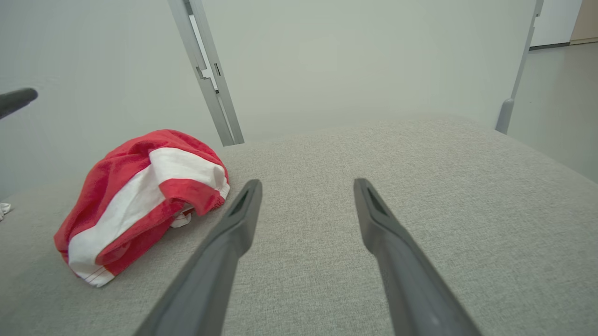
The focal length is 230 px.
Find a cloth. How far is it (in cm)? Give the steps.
Location: (162, 173)
Endpoints: (106, 157), (160, 237)
Size in the image = sqrt((160 - 106)**2 + (237 - 157)**2) = 97 px
Actual size ~ 10.0 cm
Distance = focal length * actual size / size in the image = 230 * 10.0 / 97 = 23.7 cm
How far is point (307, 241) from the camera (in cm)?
23.2
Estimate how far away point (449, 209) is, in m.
0.24
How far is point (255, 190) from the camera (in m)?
0.10
